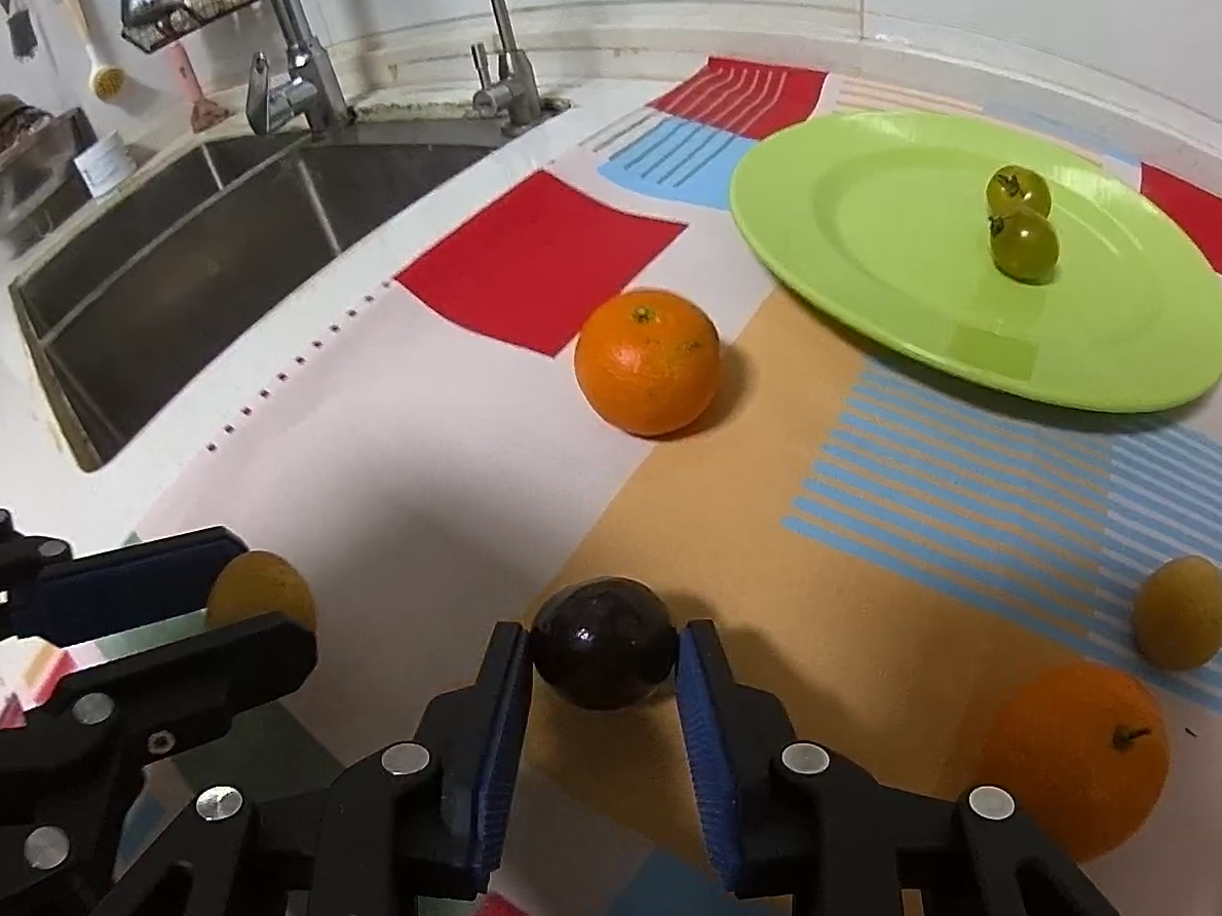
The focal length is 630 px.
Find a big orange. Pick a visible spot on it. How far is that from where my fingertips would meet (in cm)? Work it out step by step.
Where the fingertips would meet: at (608, 643), depth ~ 12.9 cm
Big orange: at (648, 361), depth ~ 15.6 cm
Forward = object depth - fingertip depth = 15.6 - 12.9 = 2.7 cm
Right of the fingertips ~ 1.0 cm
Down from the fingertips ~ -6.3 cm
Distance = sqrt(forward**2 + right**2 + down**2) = sqrt(2.7**2 + 1.0**2 + (-6.3)**2) = 6.9 cm
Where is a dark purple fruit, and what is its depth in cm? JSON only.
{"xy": [605, 654], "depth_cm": 11.1}
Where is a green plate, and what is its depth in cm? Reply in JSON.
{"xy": [903, 308], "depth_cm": 17.8}
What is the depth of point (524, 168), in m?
0.317
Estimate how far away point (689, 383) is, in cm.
15.8
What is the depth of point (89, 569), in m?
0.097
